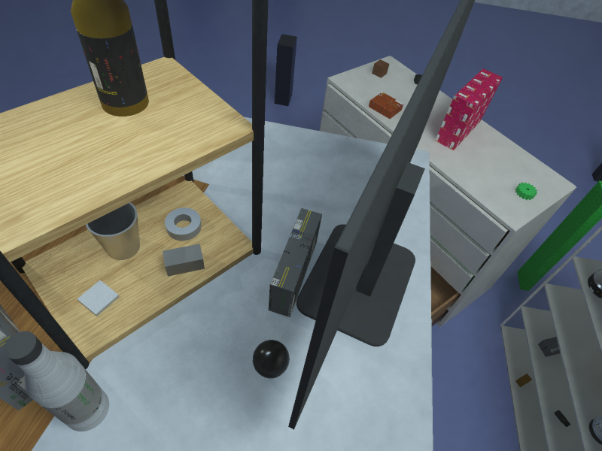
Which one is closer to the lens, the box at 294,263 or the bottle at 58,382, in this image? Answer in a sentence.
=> The closer one is the bottle.
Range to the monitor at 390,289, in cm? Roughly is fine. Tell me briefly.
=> 78 centimetres, roughly.
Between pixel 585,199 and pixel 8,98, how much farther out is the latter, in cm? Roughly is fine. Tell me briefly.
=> By about 75 centimetres.
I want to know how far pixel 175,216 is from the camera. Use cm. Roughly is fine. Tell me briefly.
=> About 81 centimetres from the camera.
